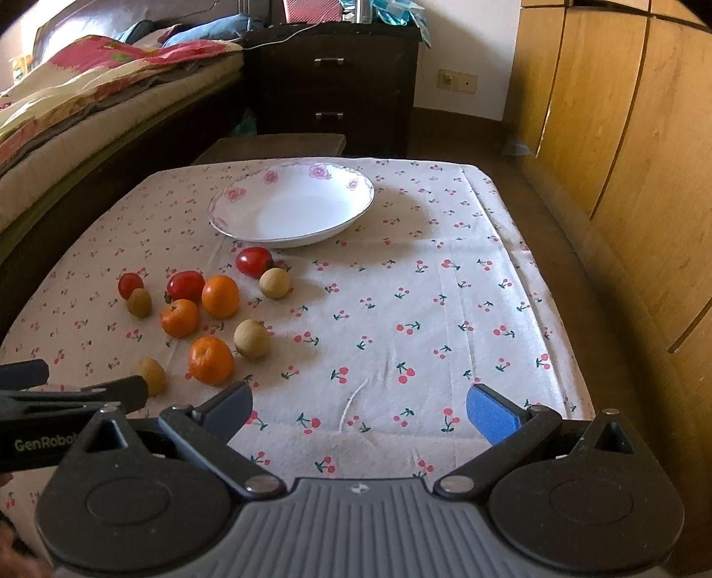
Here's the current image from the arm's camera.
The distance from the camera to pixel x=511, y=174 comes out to 1.11 m.
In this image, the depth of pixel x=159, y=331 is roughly 0.25 m.
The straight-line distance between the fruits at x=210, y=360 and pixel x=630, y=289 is 0.77 m.
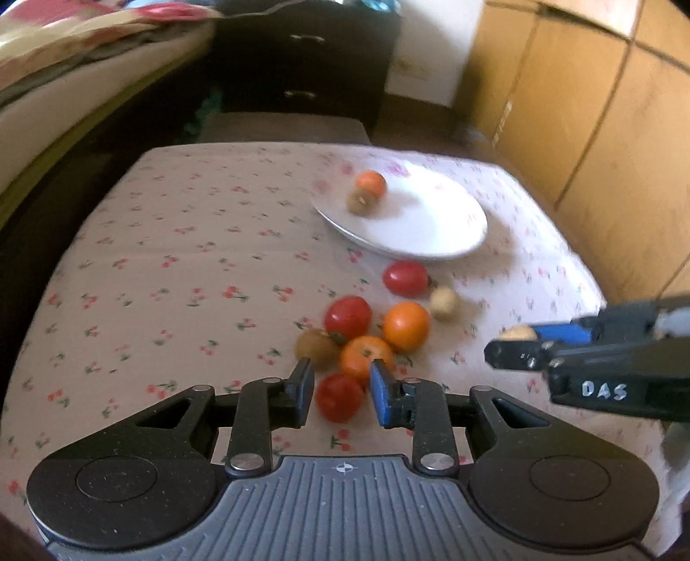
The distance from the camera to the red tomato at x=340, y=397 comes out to 0.18 m.
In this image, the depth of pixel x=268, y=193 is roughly 0.34 m.
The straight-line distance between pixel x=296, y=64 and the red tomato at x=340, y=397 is 1.01 m.
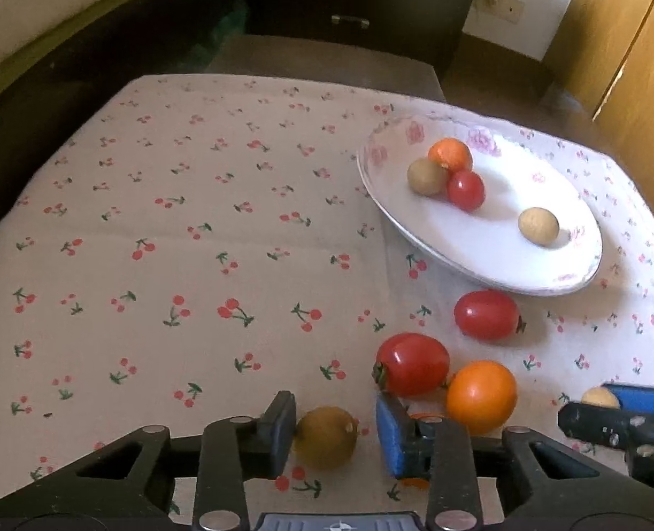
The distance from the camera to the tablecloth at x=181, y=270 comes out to 0.21 m.
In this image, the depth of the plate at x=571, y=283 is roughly 0.21 m.
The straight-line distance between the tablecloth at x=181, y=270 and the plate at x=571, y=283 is 0.22 m.
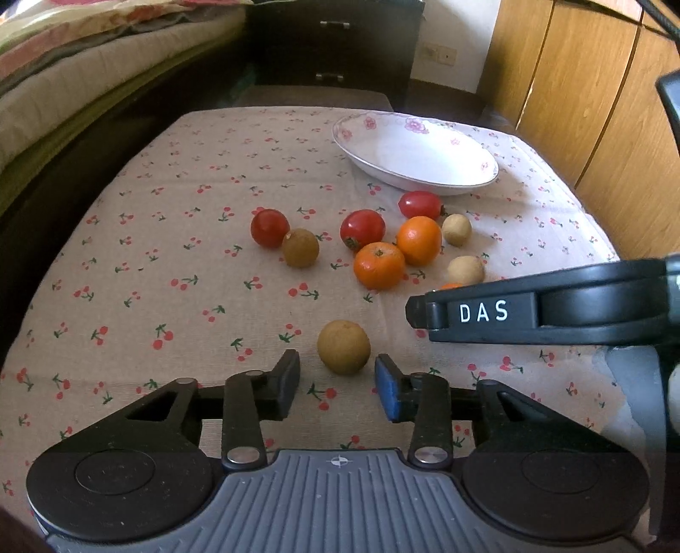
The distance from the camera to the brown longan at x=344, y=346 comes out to 0.16 m.
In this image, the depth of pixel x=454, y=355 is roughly 0.19 m.
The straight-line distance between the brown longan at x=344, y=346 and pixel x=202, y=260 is 0.12 m.
